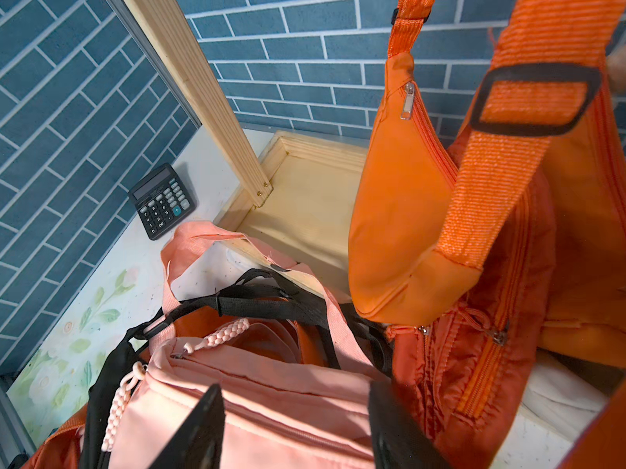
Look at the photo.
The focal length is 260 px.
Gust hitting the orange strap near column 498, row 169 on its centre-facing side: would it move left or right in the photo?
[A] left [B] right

[B] right

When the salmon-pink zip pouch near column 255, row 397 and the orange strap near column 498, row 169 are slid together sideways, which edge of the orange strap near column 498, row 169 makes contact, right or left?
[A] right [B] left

[B] left

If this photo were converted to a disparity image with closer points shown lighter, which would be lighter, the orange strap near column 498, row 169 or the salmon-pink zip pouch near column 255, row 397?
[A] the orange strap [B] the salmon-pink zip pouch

[A] the orange strap

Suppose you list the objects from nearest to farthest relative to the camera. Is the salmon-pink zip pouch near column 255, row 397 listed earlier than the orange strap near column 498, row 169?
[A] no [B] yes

[A] no

